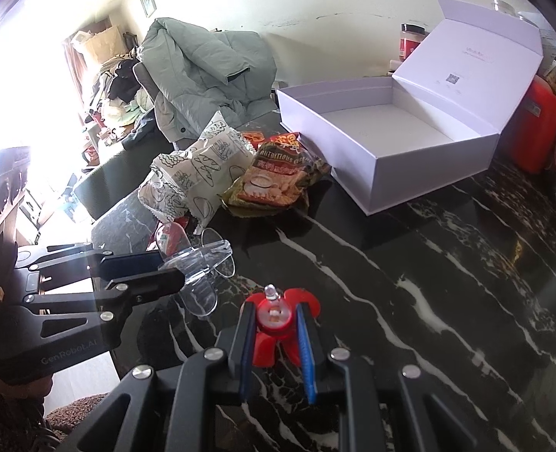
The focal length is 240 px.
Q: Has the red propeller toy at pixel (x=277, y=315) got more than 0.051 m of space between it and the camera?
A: Yes
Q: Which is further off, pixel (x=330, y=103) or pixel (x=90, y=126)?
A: Pixel (x=90, y=126)
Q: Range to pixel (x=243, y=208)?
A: About 0.194 m
